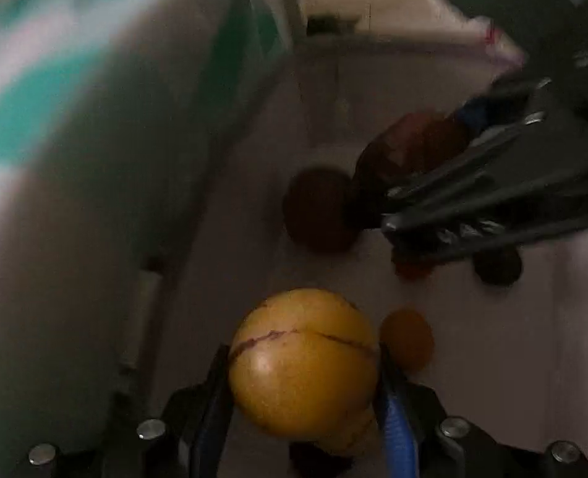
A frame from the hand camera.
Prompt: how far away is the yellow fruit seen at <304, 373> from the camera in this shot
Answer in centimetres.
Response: 8.5 centimetres

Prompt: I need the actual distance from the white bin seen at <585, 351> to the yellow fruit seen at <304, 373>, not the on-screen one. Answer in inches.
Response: 8.8 inches

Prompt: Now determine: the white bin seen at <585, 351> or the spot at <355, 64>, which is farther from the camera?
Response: The spot at <355, 64>

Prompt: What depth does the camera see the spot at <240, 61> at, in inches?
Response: 8.7 inches

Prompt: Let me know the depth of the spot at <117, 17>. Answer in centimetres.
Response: 11.8 centimetres

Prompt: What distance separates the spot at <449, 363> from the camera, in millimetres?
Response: 249 millimetres

